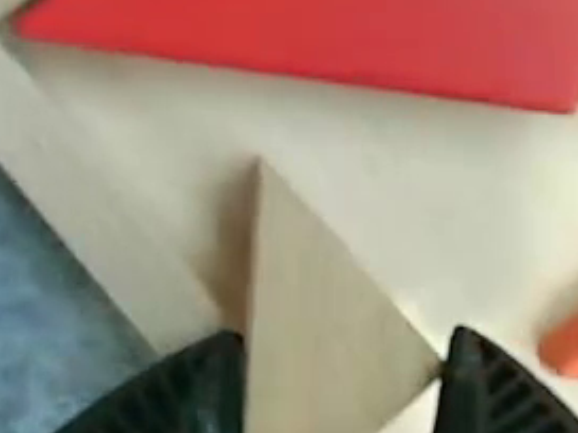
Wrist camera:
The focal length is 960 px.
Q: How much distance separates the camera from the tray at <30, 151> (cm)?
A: 11.6 cm
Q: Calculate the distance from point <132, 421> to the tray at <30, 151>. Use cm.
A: 3.5 cm
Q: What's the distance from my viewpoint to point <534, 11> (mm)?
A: 117 mm
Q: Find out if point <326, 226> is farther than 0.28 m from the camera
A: No
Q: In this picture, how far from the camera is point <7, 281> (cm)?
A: 12.7 cm
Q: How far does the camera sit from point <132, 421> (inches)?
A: 4.2 in
